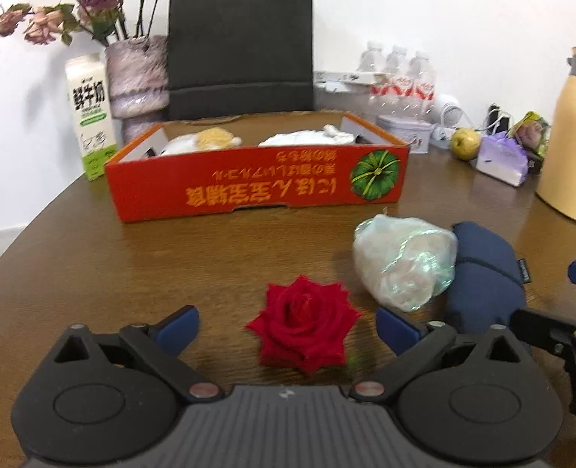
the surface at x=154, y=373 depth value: 6.6 centimetres.
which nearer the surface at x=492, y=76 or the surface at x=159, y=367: The surface at x=159, y=367.
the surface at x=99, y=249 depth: 23.9 centimetres.
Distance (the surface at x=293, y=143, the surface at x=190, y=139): 11.9 centimetres.
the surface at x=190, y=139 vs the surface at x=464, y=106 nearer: The surface at x=190, y=139.
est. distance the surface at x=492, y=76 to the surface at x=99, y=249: 94.3 centimetres.
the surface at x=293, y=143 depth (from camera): 31.7 centimetres.
